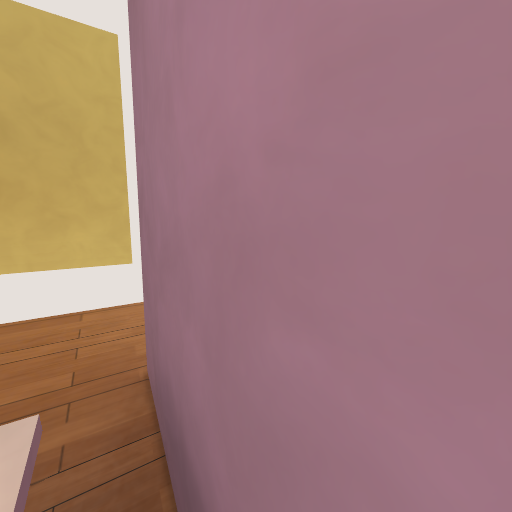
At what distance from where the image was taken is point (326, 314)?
7.95 inches

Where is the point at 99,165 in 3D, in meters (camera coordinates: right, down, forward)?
(-1.910, -1.104, 3.017)

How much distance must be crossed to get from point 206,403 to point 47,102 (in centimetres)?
356.9

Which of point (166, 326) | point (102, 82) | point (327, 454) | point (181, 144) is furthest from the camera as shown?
point (102, 82)

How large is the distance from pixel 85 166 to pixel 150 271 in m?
2.65

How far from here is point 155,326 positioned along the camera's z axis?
1131mm

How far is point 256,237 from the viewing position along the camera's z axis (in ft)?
0.95

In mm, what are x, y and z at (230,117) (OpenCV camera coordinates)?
(-33, -181, 322)

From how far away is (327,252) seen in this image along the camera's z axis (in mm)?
196

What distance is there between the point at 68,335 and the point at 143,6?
2.14 metres

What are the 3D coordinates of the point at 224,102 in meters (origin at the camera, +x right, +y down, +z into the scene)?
(-0.043, -0.208, 0.334)

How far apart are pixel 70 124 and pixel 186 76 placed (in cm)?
323.2

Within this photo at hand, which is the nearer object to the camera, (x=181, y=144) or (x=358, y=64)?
(x=358, y=64)

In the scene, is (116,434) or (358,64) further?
(116,434)

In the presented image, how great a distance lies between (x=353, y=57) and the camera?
0.16m

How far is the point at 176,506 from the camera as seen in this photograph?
100.1 centimetres

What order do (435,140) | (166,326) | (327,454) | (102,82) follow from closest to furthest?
(435,140)
(327,454)
(166,326)
(102,82)

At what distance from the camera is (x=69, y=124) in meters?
2.77

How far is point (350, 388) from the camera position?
0.19m

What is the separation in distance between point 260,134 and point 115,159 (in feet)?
11.44

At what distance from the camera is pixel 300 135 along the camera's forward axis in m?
0.21

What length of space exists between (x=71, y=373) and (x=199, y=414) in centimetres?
151.6

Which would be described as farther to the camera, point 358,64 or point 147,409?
point 147,409
